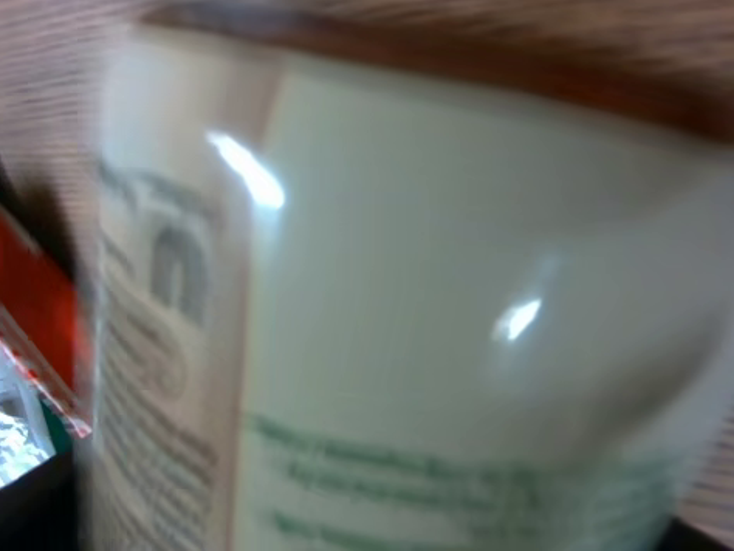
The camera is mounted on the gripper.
The left/right displacement of the pale container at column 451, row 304 relative to the tool tip is 0.024 metres right.
Seen from the wrist camera, the pale container sits off the gripper axis vertically, at 0.027 metres up.
Looking down the gripper's axis, the fingertips are behind the pale container by 0.011 metres.
